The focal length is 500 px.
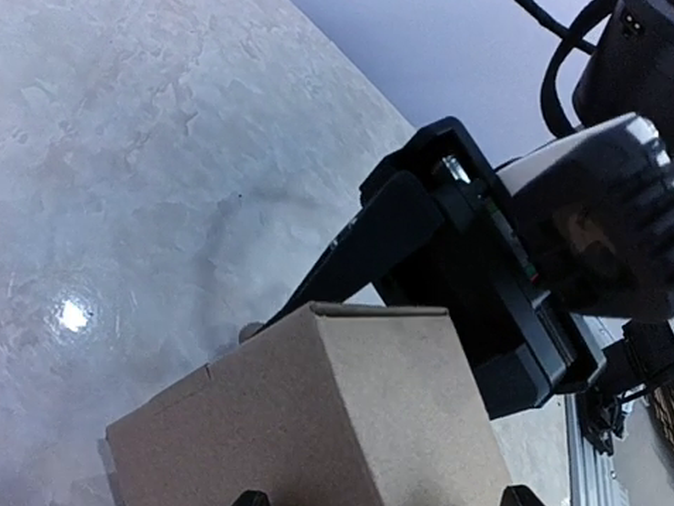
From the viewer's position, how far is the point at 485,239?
141mm

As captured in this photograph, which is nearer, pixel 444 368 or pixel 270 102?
pixel 444 368

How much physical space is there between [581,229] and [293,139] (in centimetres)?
31.4

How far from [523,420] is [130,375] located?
1.094 ft

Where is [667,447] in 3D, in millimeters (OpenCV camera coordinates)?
(579, 345, 699)

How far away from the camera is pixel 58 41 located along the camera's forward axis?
25.0cm

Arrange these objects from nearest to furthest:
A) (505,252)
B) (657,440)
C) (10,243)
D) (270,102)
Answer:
(505,252)
(10,243)
(270,102)
(657,440)

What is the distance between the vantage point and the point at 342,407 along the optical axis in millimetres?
94

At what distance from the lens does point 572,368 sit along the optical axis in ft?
0.491

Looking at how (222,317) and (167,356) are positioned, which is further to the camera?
(222,317)

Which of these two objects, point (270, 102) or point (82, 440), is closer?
point (82, 440)

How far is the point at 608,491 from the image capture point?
17.26 inches

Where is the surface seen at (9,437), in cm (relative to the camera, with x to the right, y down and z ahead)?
(-11.6, 6.3, 14.1)

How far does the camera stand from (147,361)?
0.656 ft

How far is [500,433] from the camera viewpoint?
1.173 ft

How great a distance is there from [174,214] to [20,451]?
0.476ft

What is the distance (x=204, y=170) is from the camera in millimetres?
288

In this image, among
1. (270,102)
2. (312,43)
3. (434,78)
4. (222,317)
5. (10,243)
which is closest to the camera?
(10,243)

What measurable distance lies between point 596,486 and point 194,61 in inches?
21.31

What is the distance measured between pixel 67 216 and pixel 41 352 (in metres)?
0.067

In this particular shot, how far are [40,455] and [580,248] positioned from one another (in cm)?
17.9

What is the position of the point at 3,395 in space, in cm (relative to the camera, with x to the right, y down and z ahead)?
(-12.1, 5.0, 14.8)

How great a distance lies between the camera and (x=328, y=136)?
1.372 feet
